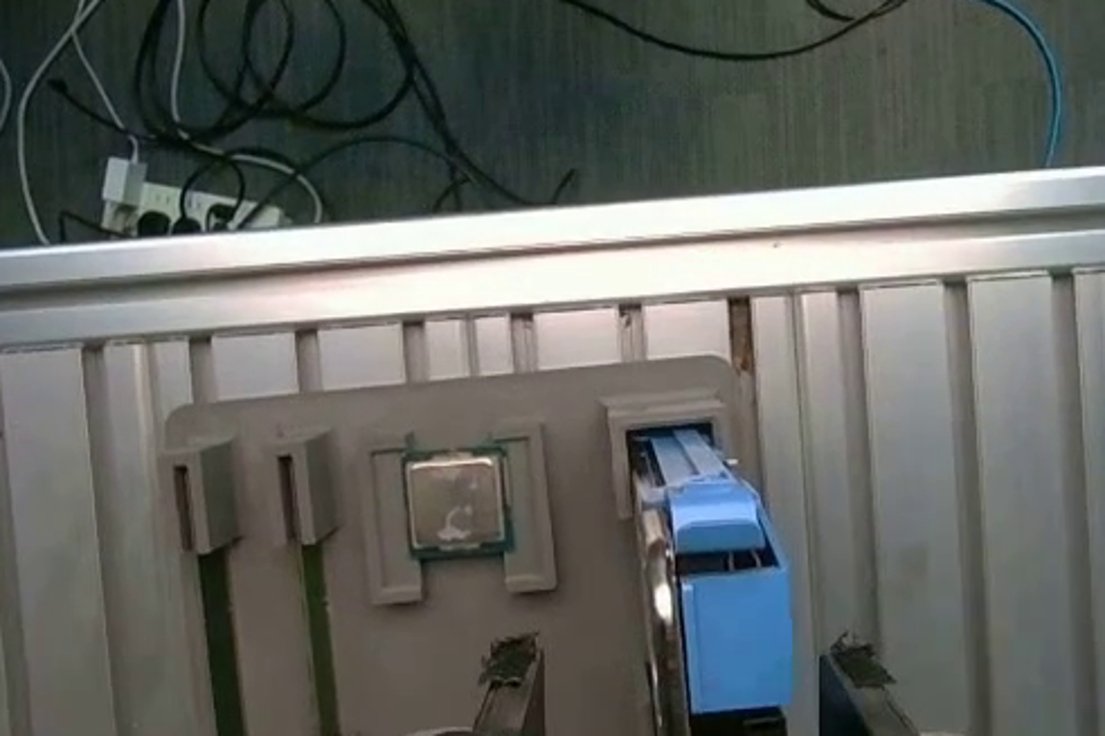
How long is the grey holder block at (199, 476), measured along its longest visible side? Around 37 millimetres, longest side.
